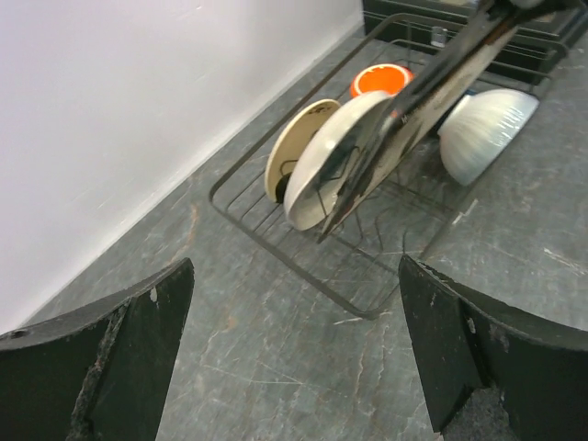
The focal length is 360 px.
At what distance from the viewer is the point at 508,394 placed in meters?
0.072

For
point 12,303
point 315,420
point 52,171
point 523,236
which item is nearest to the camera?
point 315,420

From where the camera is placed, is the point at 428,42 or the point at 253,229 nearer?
the point at 253,229

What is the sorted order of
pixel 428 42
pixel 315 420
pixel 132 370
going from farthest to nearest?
pixel 428 42 > pixel 315 420 > pixel 132 370

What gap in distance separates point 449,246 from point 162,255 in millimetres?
411

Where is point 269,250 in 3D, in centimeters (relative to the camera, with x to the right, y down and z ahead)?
(-4.0, 3.9, 49.3)

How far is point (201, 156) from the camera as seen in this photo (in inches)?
25.51

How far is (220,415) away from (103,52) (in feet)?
1.582

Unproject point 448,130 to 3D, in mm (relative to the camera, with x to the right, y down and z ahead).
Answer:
(171, -104, 411)

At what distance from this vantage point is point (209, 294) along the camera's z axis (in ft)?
1.619

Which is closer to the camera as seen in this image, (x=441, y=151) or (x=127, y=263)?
(x=441, y=151)

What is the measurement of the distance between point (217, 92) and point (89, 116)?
8.28 inches

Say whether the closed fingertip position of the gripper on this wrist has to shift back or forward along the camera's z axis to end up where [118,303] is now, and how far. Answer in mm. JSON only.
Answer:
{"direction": "back", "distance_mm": 55}

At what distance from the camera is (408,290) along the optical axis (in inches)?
5.37

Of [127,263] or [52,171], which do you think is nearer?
[52,171]

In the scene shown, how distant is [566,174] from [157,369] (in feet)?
1.715

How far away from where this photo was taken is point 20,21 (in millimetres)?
404

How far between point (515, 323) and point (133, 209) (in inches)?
24.72

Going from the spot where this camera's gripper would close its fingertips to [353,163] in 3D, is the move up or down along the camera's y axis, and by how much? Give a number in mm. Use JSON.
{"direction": "up", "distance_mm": 95}

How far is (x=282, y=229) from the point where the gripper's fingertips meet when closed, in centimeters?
37.1

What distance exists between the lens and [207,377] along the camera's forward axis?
0.433 m

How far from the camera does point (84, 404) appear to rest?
0.075 metres

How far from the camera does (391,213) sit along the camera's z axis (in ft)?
1.595

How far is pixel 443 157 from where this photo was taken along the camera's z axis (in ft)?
1.417

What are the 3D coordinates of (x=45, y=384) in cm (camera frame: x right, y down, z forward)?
(-4.5, 2.9, 6.3)

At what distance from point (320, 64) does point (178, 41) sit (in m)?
0.283

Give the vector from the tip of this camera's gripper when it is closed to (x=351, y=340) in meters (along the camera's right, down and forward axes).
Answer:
(0.061, 0.117, 0.263)
